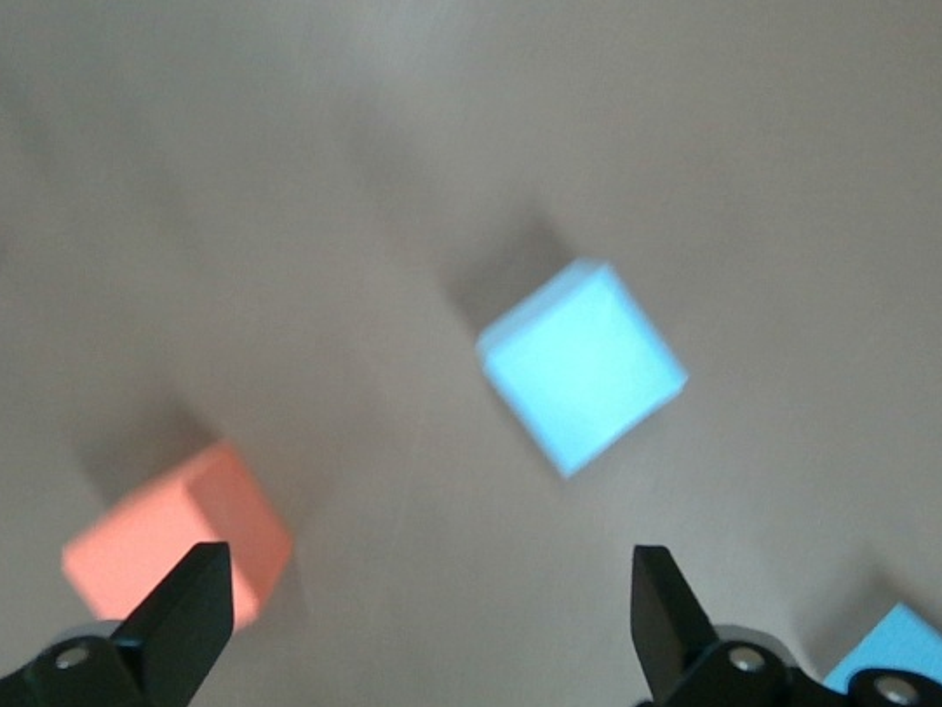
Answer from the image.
(1) how much sideways and how much vertical for the gripper to target the blue block at x=582, y=363
Solution: right: 5.3 cm; up: 3.9 cm
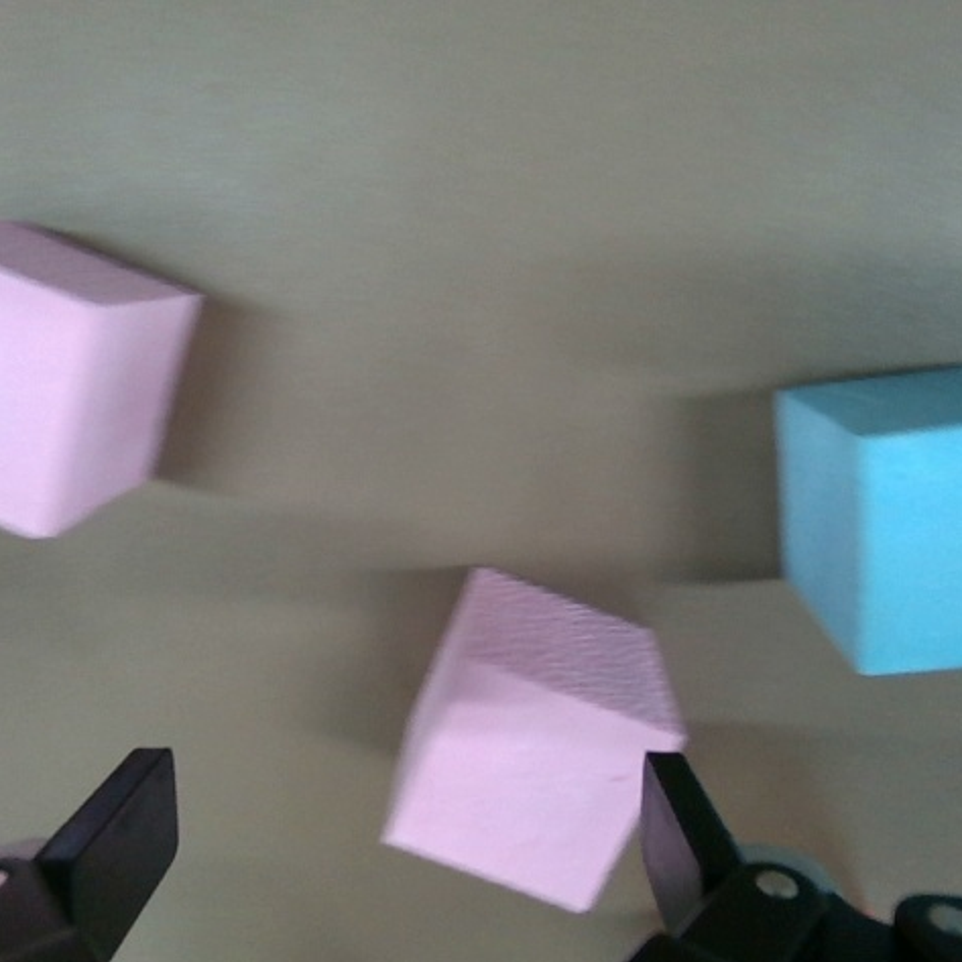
(2) how much sideways and how much vertical for the gripper to target the blue block
Solution: right: 12.0 cm; up: 5.6 cm
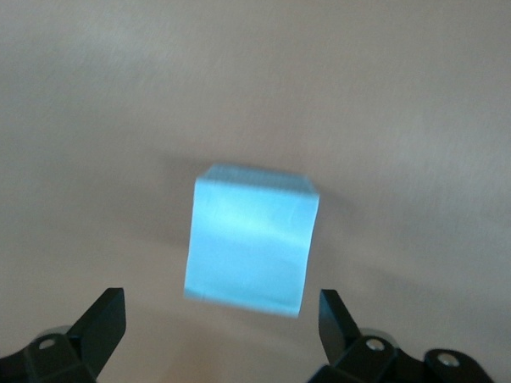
(3) how much sideways and how much vertical for the gripper to target the loose blue block at x=251, y=239
Solution: right: 1.5 cm; up: 3.6 cm
